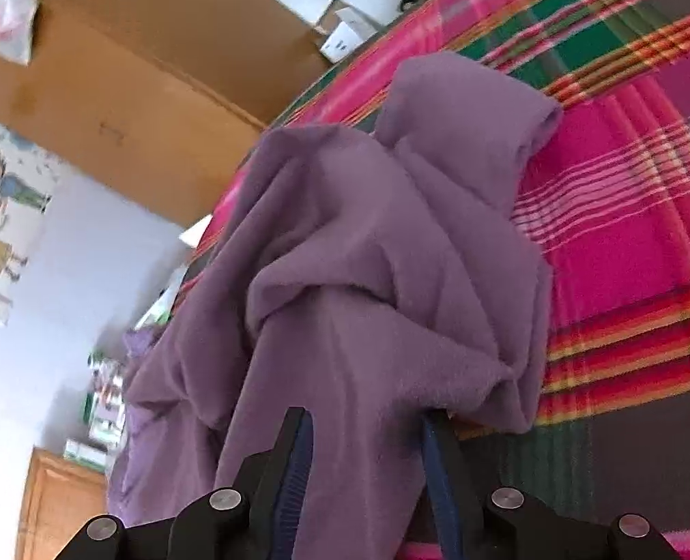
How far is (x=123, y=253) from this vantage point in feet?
5.177

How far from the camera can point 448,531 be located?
7.4 centimetres

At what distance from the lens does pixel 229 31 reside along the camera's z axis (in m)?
1.100

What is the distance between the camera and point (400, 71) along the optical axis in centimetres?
20.9

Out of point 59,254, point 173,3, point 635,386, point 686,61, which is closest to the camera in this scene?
point 635,386

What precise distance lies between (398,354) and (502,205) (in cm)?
7.7

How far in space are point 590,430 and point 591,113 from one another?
5.22 inches

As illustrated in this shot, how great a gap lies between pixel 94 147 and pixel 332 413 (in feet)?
5.189

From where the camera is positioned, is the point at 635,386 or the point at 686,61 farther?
the point at 686,61

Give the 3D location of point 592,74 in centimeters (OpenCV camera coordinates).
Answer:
(11.6, -10.2, 15.9)

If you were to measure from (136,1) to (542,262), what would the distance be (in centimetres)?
130.2

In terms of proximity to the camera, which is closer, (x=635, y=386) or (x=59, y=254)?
(x=635, y=386)

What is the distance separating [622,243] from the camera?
117 millimetres

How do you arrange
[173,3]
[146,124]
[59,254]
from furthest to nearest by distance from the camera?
[59,254] → [146,124] → [173,3]

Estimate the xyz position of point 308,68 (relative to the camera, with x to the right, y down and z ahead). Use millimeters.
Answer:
(-127, -706, 1278)

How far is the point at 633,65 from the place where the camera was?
0.140 metres

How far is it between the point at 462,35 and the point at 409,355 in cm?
27.9

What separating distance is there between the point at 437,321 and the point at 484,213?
0.048 m

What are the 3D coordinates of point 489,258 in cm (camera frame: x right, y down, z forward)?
(5.0, -0.8, 14.0)

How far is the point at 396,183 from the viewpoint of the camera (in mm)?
157

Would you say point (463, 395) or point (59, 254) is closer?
point (463, 395)

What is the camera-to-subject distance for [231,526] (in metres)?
0.070

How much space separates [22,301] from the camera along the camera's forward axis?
126.4cm
